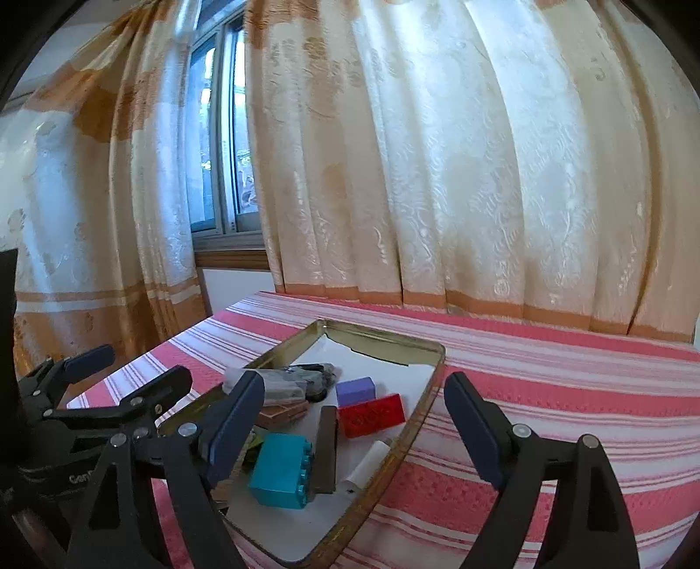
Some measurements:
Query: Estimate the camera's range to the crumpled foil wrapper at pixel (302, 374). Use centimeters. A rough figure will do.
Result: 29 centimeters
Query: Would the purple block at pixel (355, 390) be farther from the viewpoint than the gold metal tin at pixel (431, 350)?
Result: no
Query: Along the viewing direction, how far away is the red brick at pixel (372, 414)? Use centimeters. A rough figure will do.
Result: 25 centimeters
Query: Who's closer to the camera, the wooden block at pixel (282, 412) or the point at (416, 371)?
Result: the wooden block at pixel (282, 412)
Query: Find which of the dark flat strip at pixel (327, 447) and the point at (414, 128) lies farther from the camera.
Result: the point at (414, 128)
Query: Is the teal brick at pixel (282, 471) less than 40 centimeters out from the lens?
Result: yes
